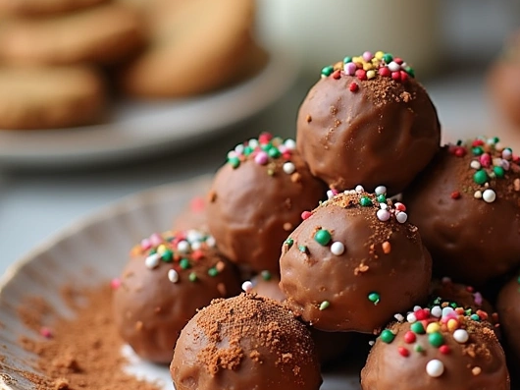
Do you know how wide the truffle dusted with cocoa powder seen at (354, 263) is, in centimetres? Somewhere near 3.3 cm.
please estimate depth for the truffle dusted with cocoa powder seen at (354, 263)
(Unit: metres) I'd say 0.420 m.
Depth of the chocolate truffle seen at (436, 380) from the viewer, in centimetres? The camera is 41.0 cm from the chocolate truffle seen at (436, 380).
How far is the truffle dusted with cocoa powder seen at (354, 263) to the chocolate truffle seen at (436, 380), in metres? roughly 0.032 m
